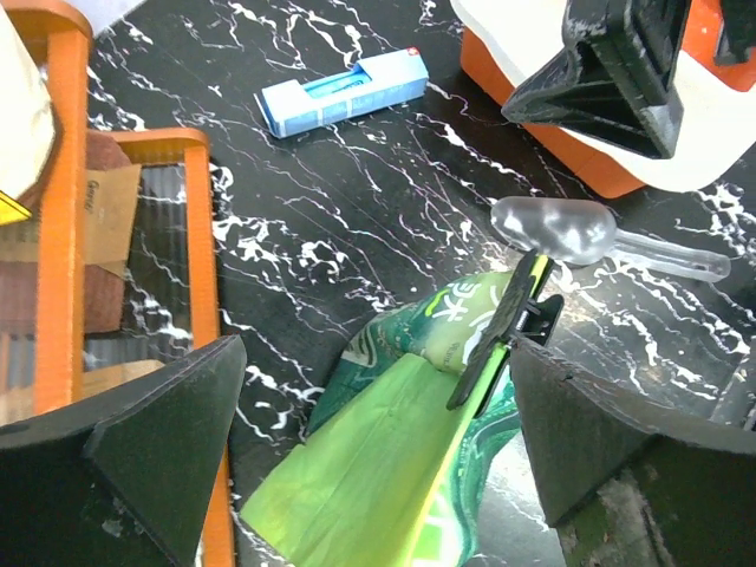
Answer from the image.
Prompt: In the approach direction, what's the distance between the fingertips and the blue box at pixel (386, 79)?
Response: ~361mm

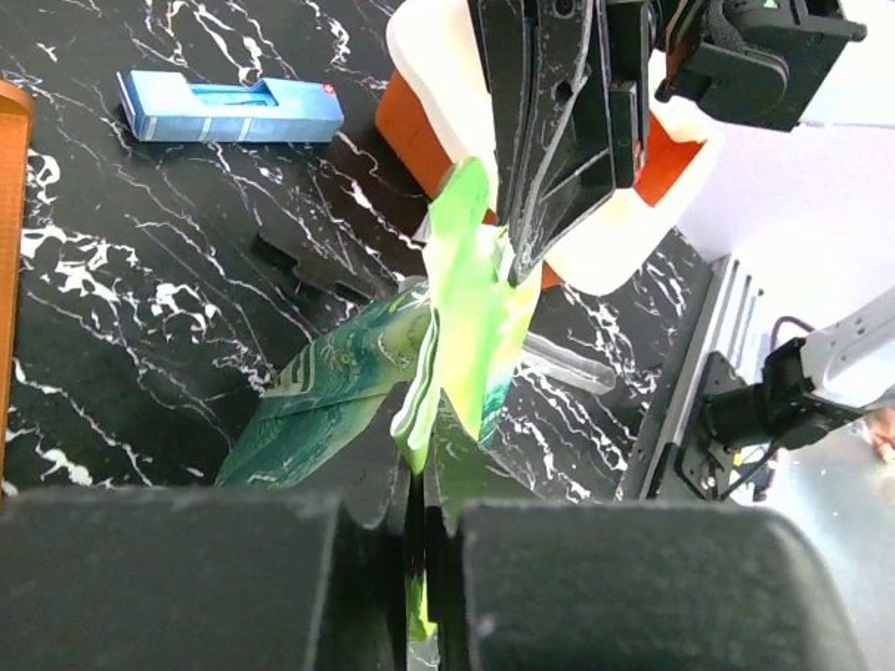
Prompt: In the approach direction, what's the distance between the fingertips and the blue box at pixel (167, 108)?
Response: ~286mm

